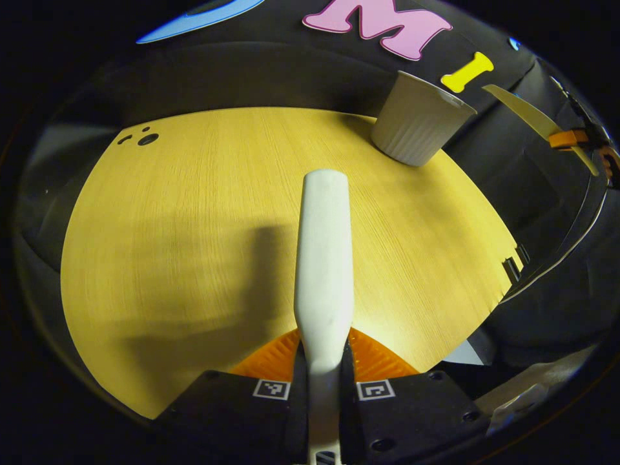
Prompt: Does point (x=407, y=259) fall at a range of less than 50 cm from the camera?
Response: Yes.

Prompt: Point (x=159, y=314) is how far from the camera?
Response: 16.5 cm.

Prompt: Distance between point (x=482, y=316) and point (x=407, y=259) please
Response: 21.3 cm.

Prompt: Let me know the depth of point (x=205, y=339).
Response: 16.7 cm.

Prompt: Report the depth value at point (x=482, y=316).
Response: 24.7 cm.

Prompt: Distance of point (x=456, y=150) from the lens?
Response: 81.9 cm.

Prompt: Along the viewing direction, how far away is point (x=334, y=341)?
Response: 9.6 cm.

